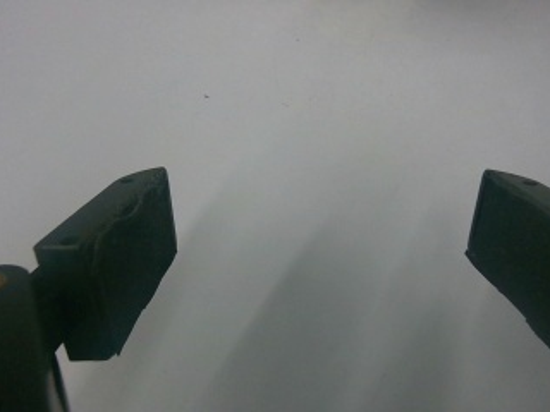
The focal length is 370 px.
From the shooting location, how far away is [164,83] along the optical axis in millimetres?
195

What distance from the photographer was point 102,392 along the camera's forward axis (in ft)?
0.41

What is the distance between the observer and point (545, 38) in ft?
0.51

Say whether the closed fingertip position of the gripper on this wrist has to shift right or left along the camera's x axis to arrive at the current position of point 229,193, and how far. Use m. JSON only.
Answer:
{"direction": "left", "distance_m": 0.030}

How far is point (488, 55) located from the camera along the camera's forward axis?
0.16 m

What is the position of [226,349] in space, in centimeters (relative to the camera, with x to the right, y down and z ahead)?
(-1.6, 4.6, 12.1)

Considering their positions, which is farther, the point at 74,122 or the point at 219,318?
the point at 74,122

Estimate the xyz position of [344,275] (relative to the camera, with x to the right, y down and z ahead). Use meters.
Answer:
(0.023, 0.023, 0.124)

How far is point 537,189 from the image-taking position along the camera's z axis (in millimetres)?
79

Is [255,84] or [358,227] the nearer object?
[358,227]

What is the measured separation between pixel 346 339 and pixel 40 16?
282mm

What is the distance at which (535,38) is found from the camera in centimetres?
15.6

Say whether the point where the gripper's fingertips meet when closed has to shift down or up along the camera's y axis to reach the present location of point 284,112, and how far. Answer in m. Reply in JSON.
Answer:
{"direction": "up", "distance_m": 0.037}

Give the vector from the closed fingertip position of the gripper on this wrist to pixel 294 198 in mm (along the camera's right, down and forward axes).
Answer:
(-4, 2, 36)

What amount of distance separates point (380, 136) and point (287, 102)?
4.6cm

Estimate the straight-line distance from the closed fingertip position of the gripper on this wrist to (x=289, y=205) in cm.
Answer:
3.6

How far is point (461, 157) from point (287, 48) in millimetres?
102

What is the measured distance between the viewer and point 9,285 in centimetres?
6.4

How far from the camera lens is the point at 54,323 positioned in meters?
0.06

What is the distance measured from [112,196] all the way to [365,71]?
0.13m

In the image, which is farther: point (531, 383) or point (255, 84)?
point (255, 84)

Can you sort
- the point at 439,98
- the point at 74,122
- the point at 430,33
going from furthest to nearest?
1. the point at 74,122
2. the point at 430,33
3. the point at 439,98

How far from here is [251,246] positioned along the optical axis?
0.451 ft

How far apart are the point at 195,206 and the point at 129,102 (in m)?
0.08

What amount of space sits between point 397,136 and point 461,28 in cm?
7.1

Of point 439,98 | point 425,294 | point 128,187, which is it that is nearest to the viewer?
point 128,187

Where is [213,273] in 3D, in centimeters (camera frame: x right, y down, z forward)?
(-2.2, 2.4, 13.5)
